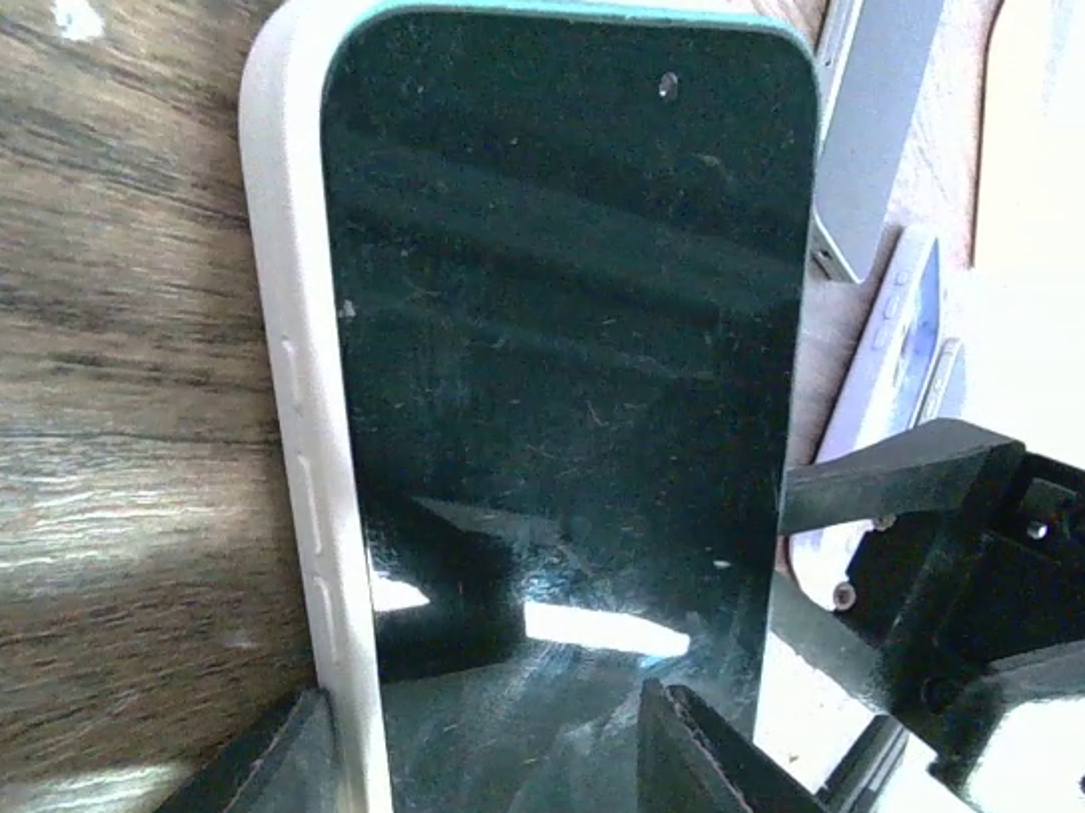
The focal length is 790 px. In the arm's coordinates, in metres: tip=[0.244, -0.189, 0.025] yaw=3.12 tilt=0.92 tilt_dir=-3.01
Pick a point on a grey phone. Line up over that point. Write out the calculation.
Grey phone: at (884, 8)
Spot straight below the gripper: (465, 725)
Offset right in the picture ≈ 0.181 m
Offset up in the picture ≈ 0.109 m
Picture right, in the arm's axes = (cos(yaw), sin(yaw)) = (cos(3.12), sin(3.12)) = (-1.000, 0.022)
Picture up, in the arm's axes = (-sin(yaw), cos(yaw)) = (-0.022, -1.000)
Move = offset right × picture right + offset up × picture up = 0.181 × (-1.000, 0.022) + 0.109 × (-0.022, -1.000) = (-0.183, -0.105) m
Goal = tip + move = (0.244, -0.189) + (-0.183, -0.105) = (0.061, -0.294) m
Distance to move = √((-0.183)² + (-0.105)²) = 0.211 m
Lined up already (within 0.02 m)? 0.211 ≥ 0.02, so no
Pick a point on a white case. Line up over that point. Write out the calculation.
White case: at (288, 62)
Spot straight below the gripper: (465, 725)
Offset right in the picture ≈ -0.016 m
Offset up in the picture ≈ 0.074 m
Picture right, in the arm's axes = (cos(yaw), sin(yaw)) = (cos(3.12), sin(3.12)) = (-1.000, 0.022)
Picture up, in the arm's axes = (-sin(yaw), cos(yaw)) = (-0.022, -1.000)
Move = offset right × picture right + offset up × picture up = -0.016 × (-1.000, 0.022) + 0.074 × (-0.022, -1.000) = (0.014, -0.074) m
Goal = tip + move = (0.244, -0.189) + (0.014, -0.074) = (0.258, -0.263) m
Distance to move = √(0.014² + (-0.074)²) = 0.075 m
Lined up already (within 0.02 m)? 0.075 ≥ 0.02, so no
